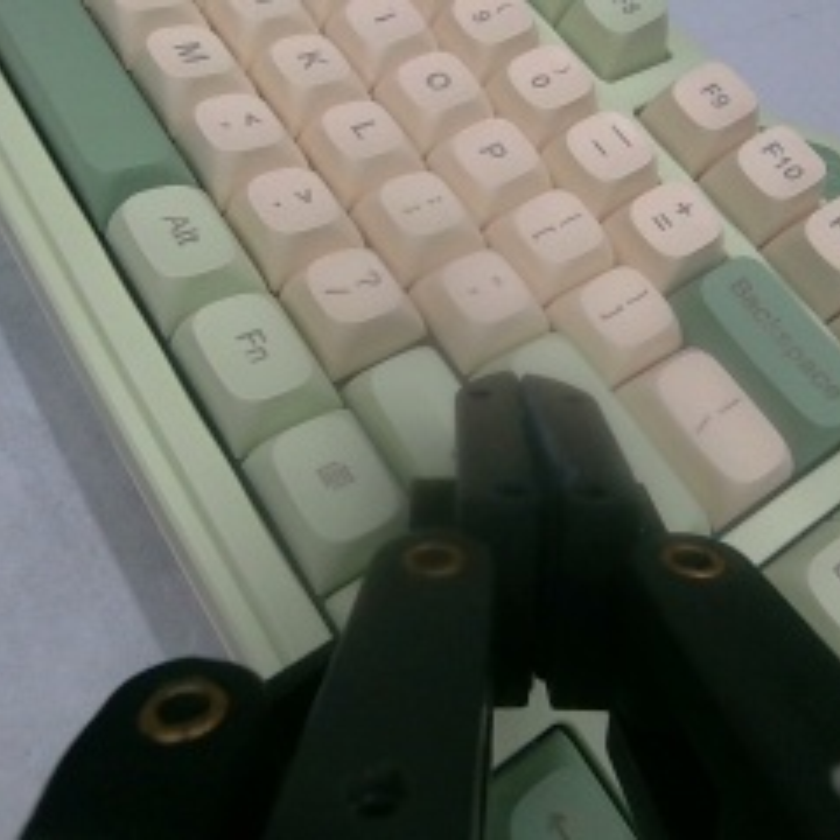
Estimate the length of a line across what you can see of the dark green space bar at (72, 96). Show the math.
Real span ≈ 1.7 cm
Opposite edges: (35, 118), (120, 69)
Span in the image = √((120 − 35)² + (118 − 69)²) = 98 px
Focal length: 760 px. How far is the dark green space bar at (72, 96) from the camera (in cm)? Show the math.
Depth = focal length × real span / span in the image = 760 × 1.7 / 98 = 13.2 cm
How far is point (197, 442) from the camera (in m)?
0.109
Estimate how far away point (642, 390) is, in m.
0.121
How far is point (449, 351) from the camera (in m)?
0.121
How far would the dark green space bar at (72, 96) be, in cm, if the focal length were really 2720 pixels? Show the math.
Depth = focal length × real span / span in the image = 2720 × 1.7 / 98 = 47.2 cm
